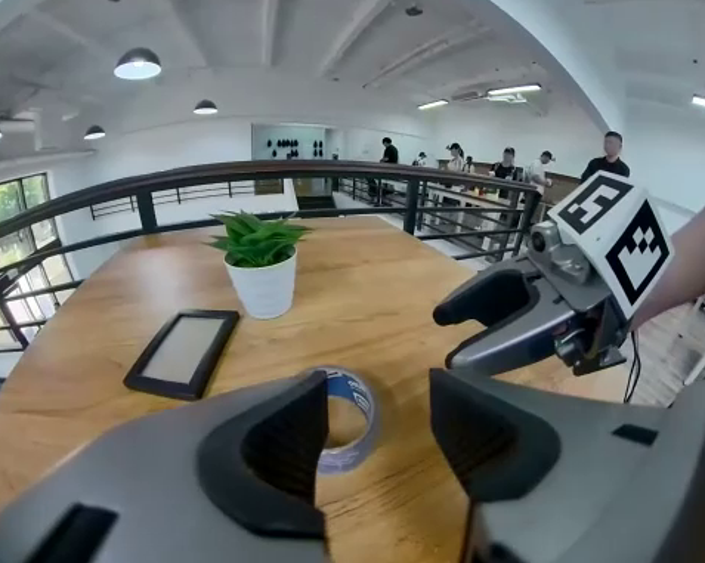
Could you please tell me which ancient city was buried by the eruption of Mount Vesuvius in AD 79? The Roman city of Pompeii was buried by that eruption.
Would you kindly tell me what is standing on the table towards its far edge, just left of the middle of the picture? It is a green leafy plant in a white pot.
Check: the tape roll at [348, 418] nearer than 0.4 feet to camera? no
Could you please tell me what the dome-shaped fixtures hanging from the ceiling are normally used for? Lighting the room
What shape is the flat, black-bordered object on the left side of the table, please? Rectangular
